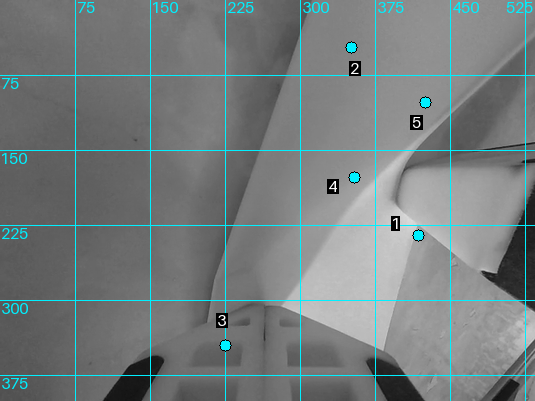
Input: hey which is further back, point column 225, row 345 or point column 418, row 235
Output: point column 418, row 235
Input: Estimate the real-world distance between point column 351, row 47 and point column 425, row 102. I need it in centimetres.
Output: 4.3
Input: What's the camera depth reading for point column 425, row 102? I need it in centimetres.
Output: 11.3
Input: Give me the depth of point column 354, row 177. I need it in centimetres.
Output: 10.2
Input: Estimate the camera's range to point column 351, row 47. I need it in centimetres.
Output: 8.5
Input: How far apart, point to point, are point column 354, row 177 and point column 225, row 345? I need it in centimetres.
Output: 6.2
